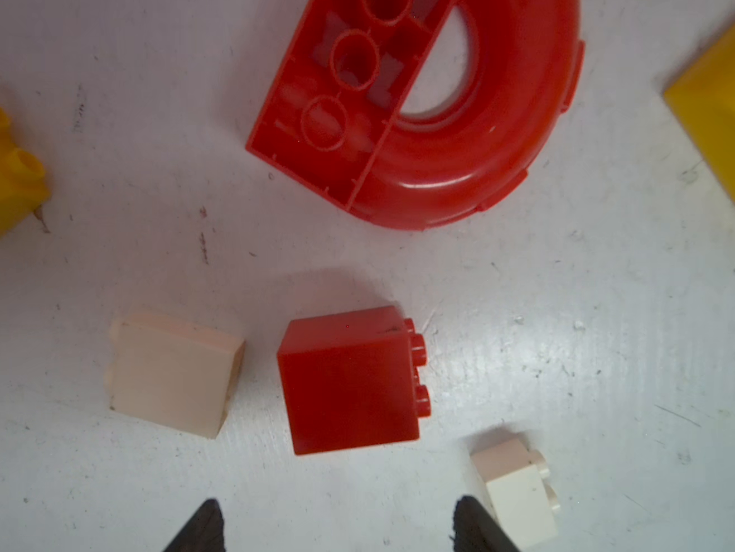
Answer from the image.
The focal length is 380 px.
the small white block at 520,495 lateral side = right
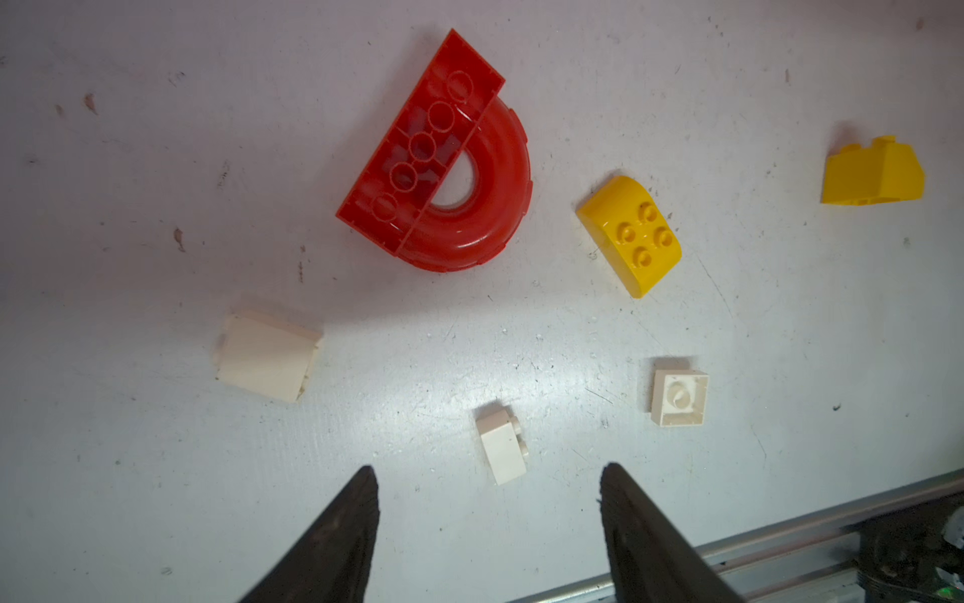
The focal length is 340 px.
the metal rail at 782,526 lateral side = right
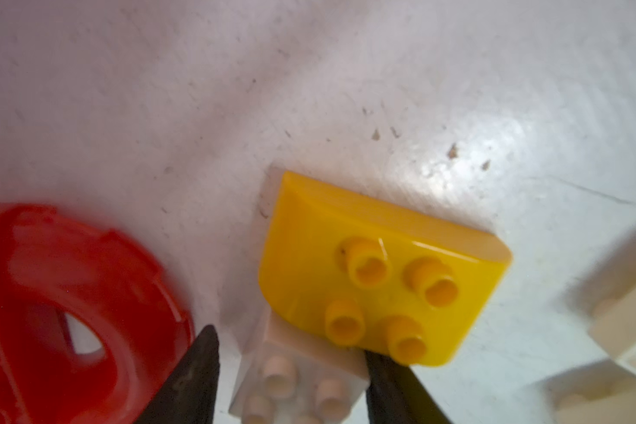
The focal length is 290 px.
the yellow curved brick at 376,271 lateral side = right
